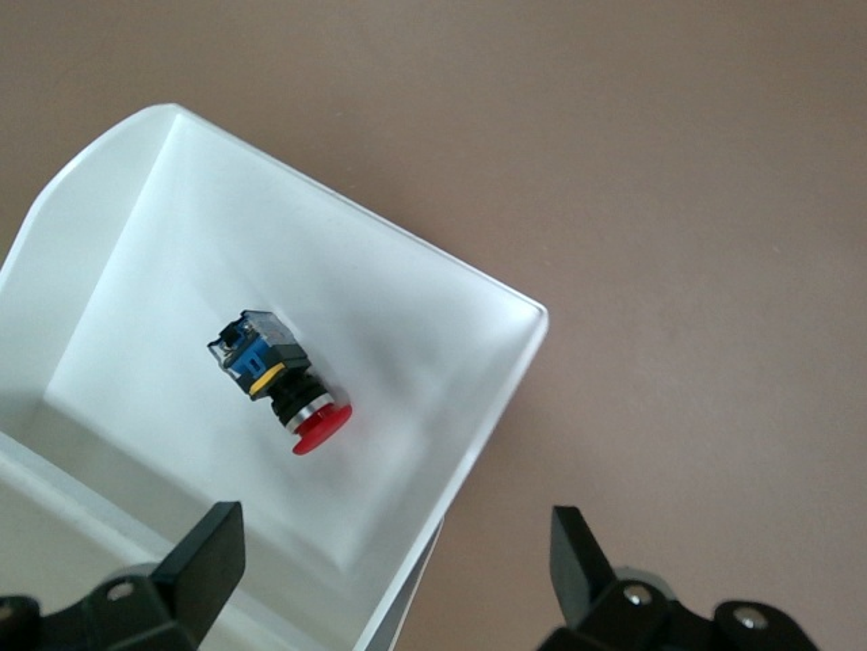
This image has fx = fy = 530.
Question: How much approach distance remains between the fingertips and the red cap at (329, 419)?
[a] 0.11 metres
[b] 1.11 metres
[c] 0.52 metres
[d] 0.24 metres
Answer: [a] 0.11 metres

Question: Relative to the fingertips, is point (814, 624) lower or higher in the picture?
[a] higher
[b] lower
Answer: [b] lower

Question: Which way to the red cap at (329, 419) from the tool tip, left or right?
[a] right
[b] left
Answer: [b] left

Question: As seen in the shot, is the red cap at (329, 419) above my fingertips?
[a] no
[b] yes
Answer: [b] yes

